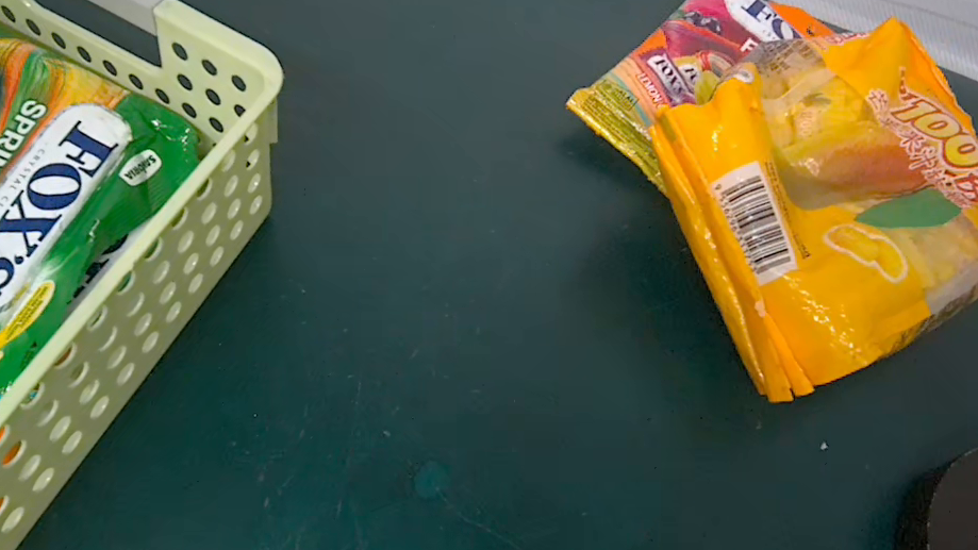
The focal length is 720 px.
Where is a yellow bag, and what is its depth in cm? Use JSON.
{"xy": [852, 220], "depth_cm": 32.3}
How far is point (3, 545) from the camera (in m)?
0.256
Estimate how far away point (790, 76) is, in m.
0.359
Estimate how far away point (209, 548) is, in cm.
28.0
